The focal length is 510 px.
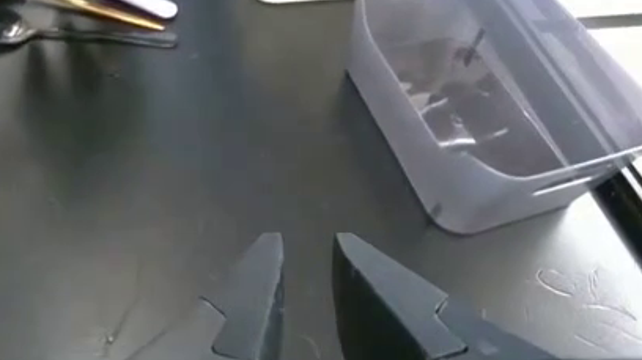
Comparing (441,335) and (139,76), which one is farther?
(139,76)

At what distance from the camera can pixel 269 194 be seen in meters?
0.35

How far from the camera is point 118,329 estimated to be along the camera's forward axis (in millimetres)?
281

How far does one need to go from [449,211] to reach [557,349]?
0.10m

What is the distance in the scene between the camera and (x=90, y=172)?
1.091 ft

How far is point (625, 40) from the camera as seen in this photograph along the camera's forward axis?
186.8cm

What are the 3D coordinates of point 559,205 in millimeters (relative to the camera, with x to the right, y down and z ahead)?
(162, 17, 367)

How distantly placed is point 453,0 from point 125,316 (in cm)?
35.0

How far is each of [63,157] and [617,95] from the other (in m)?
0.37

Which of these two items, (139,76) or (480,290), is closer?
(480,290)

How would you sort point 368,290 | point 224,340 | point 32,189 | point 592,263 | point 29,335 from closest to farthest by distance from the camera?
point 224,340
point 368,290
point 29,335
point 32,189
point 592,263

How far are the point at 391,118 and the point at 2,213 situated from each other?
26.5 centimetres

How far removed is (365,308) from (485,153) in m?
0.33

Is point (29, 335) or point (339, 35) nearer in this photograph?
point (29, 335)

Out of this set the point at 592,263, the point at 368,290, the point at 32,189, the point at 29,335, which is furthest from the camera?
the point at 592,263

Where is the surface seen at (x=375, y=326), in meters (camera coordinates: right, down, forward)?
(0.008, 0.023, 0.081)

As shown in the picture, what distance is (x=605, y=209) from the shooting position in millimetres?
386

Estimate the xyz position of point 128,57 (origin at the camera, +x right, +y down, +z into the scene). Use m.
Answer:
(-0.155, -0.098, 0.395)

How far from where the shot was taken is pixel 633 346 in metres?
0.33

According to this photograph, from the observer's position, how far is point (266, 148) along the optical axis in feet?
1.21

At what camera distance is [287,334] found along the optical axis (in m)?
0.30

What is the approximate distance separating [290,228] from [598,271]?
0.21 m

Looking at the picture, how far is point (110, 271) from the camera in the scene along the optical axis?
298 mm
